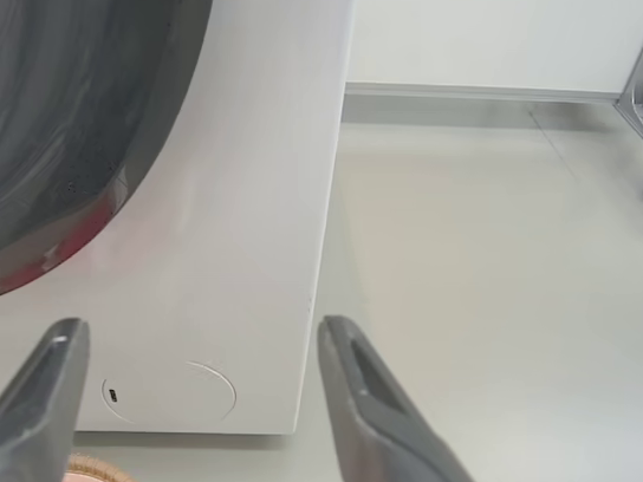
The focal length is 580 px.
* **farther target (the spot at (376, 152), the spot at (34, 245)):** The spot at (376, 152)
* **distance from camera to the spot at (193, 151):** 349 millimetres
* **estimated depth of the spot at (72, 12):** 277 millimetres
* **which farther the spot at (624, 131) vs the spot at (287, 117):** The spot at (624, 131)
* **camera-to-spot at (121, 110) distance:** 299 millimetres
